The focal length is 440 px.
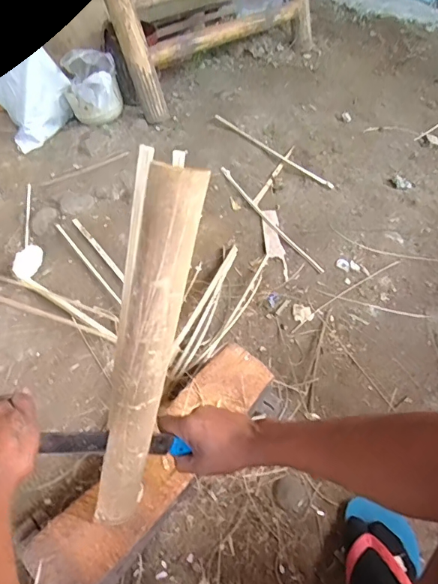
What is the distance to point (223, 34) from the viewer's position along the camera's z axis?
1.538 m

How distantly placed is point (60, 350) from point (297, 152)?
0.985 m

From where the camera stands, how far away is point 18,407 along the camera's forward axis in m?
0.433

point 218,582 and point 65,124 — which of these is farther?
point 65,124

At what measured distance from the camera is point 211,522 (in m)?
0.689

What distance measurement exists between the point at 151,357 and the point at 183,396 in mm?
308

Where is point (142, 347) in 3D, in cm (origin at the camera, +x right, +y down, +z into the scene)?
(-7.3, 5.3, 41.9)

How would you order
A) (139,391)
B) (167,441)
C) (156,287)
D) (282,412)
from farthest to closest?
1. (282,412)
2. (167,441)
3. (139,391)
4. (156,287)

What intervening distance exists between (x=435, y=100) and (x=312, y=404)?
1.546m

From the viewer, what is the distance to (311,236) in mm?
1167

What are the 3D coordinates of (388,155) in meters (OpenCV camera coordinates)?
(0.589, -0.472, 1.515)

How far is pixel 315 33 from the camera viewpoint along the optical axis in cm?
208.2

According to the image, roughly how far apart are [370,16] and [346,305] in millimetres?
1984

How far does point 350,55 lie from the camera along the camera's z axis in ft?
6.386

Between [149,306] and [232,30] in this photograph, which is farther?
[232,30]

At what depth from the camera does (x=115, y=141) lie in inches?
55.45

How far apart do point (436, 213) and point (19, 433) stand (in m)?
1.321

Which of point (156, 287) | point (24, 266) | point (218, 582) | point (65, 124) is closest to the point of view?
point (156, 287)

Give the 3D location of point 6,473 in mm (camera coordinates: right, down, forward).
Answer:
(-179, 153, 369)

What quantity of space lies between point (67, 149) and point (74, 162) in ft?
0.308

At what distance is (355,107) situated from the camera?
1706 mm

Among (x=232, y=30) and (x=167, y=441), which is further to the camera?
(x=232, y=30)

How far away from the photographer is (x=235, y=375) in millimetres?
739
